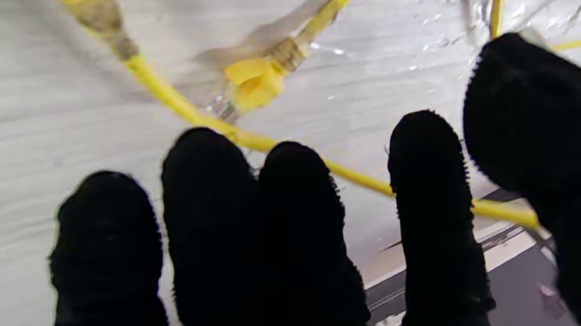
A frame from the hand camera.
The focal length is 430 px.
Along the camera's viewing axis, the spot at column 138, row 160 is 16.4 cm out.
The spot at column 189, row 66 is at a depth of 14.0 cm.
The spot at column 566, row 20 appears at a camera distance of 28.6 cm.
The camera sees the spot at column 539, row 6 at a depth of 24.3 cm.
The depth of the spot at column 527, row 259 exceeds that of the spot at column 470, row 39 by 46.5 cm.
